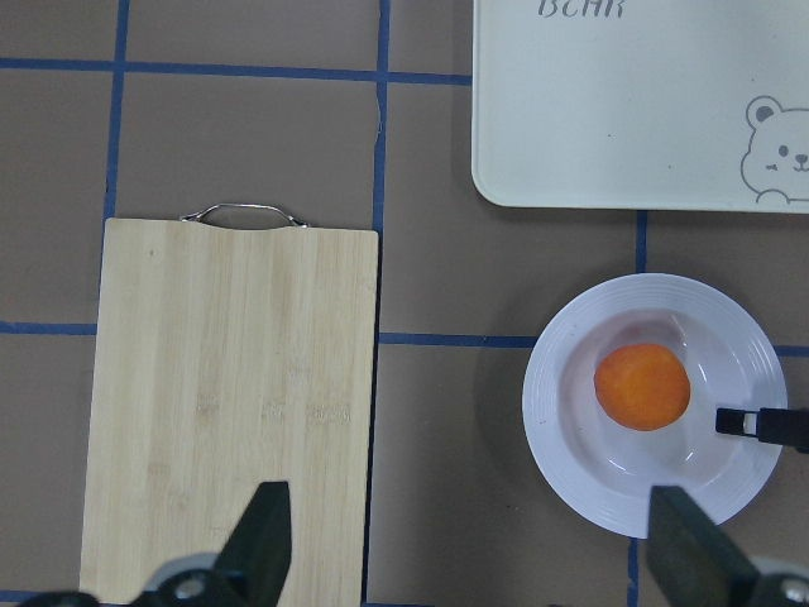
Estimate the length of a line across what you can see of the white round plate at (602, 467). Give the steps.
Physical span ≈ 22.8 cm
Endpoints: (526, 428), (783, 377)
Span in the image = √((783 - 526)² + (428 - 377)²) = 262 px
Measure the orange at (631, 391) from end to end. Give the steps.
Physical span ≈ 7.2 cm
Endpoints: (602, 407), (682, 366)
Span in the image = √((682 - 602)² + (407 - 366)²) = 90 px
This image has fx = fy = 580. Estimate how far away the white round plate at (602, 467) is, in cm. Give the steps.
Depth = focal length · physical span / span in the image = 580 · 22.8 / 262 = 50.5 cm
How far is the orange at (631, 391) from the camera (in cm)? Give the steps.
Depth = focal length · physical span / span in the image = 580 · 7.2 / 90 = 46.4 cm
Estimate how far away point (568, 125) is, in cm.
53.5
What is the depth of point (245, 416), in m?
0.515
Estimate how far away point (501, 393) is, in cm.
52.9
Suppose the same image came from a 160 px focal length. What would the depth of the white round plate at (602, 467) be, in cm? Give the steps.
Depth = focal length · physical span / span in the image = 160 · 22.8 / 262 = 13.9 cm
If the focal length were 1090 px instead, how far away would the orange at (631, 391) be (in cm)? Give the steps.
Depth = focal length · physical span / span in the image = 1090 · 7.2 / 90 = 87.2 cm
